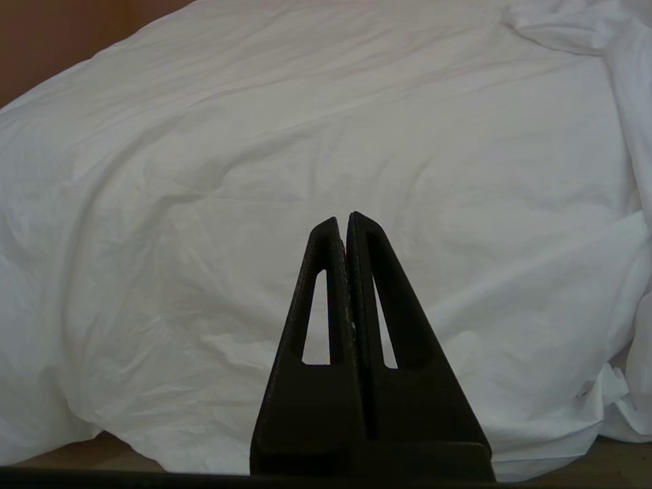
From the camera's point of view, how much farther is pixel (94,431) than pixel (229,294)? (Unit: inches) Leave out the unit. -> 4.2
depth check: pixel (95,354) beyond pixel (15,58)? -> No.
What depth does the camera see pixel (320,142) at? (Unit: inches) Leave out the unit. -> 18.9
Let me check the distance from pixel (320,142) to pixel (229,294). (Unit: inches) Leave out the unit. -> 7.5
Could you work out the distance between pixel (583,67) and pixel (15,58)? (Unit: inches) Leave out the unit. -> 80.1
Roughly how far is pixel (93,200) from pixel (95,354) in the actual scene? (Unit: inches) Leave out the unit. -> 7.3
